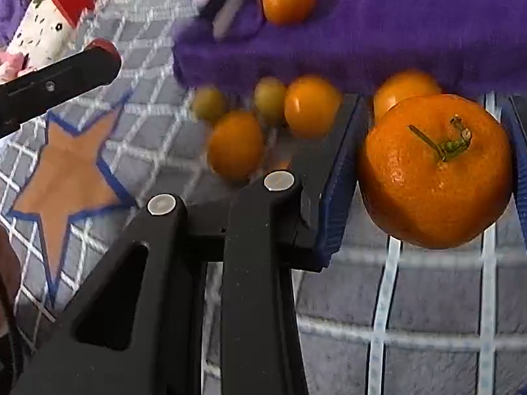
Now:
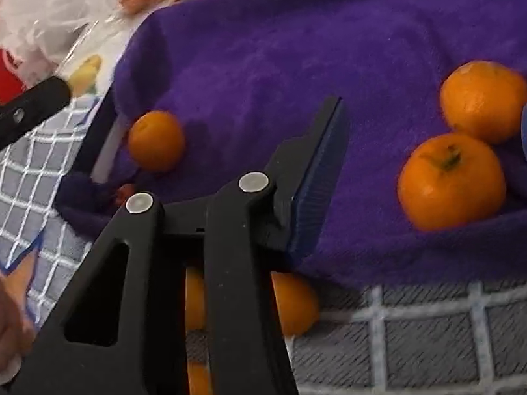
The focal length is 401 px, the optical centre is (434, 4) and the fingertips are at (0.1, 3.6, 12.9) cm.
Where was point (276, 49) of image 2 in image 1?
out of view
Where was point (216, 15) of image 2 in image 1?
out of view
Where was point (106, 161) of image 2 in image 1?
[225, 19]
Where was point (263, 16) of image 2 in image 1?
out of view
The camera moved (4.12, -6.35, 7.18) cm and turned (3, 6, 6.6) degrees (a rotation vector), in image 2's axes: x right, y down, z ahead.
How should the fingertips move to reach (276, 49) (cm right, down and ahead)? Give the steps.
Same point in image 1: out of view, so can't triangulate
Depth ≈ 27.3 cm
Right of the camera ≈ -11.4 cm
Down from the camera ≈ 3.3 cm
From the fingertips = (right, down, depth) - fingertips = (-11.4, 3.3, 27.3) - (0.1, 3.6, 12.9) = (-11.5, -0.3, 14.4) cm
Between the fingers? no
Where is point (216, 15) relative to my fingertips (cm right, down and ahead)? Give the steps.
Same point in image 1: out of view, so can't triangulate
Depth ≈ 29.4 cm
Right of the camera ≈ -17.9 cm
Down from the camera ≈ 0.9 cm
From the fingertips = (right, down, depth) - fingertips = (-17.9, 0.9, 29.4) - (0.1, 3.6, 12.9) = (-18.0, -2.7, 16.5) cm
Between the fingers? no
